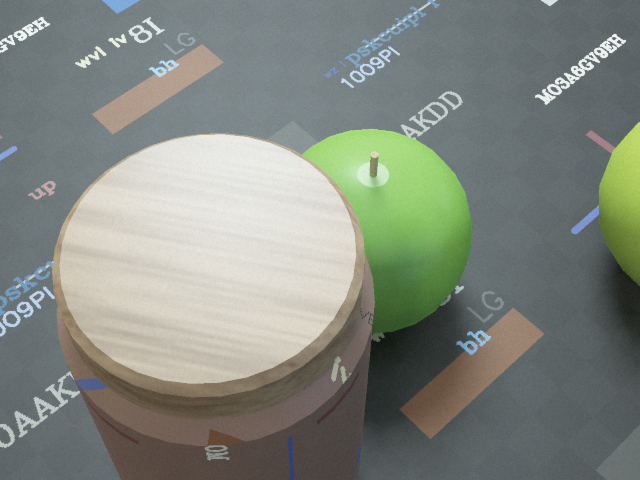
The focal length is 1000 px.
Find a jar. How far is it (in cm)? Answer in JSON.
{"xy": [218, 313], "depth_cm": 20.5}
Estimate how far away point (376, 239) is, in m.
0.312
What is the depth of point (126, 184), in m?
0.223
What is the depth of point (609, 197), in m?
0.345
